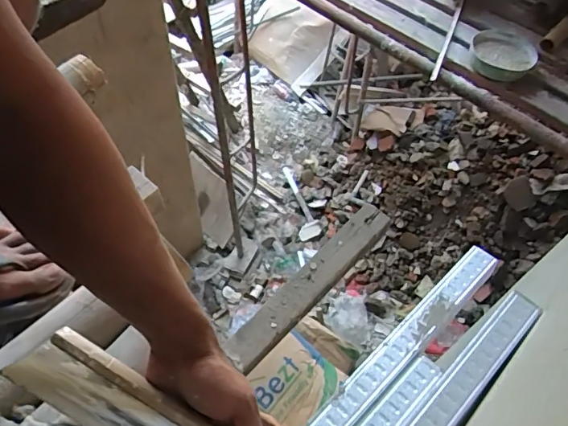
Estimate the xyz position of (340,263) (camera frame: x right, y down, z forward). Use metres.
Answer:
(0.069, 0.061, 0.578)

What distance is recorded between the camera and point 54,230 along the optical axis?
31.1 cm

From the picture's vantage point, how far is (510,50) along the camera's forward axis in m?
1.367

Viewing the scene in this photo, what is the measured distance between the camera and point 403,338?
0.547m

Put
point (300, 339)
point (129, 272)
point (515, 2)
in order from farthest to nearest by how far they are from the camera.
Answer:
point (300, 339), point (515, 2), point (129, 272)

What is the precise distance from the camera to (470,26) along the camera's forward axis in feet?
4.634

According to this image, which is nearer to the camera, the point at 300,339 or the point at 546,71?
the point at 546,71

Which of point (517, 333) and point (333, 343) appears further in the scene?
point (333, 343)

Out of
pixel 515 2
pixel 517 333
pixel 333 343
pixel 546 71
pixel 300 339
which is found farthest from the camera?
pixel 333 343

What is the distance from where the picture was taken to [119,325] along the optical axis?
51.0cm

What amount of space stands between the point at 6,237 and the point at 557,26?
1528 mm

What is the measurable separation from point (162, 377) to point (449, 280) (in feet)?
1.224

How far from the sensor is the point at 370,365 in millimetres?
529

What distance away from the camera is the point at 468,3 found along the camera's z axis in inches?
59.64

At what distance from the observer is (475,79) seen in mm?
1328

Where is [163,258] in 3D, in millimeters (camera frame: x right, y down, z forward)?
(-89, 33, 352)

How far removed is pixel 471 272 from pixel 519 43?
1.052 metres

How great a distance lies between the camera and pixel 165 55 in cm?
201.6

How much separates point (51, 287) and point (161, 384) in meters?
0.227

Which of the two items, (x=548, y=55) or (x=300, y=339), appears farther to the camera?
(x=300, y=339)

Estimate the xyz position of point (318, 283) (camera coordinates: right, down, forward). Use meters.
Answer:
(0.042, 0.084, 0.567)

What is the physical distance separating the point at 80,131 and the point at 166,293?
5.48 inches
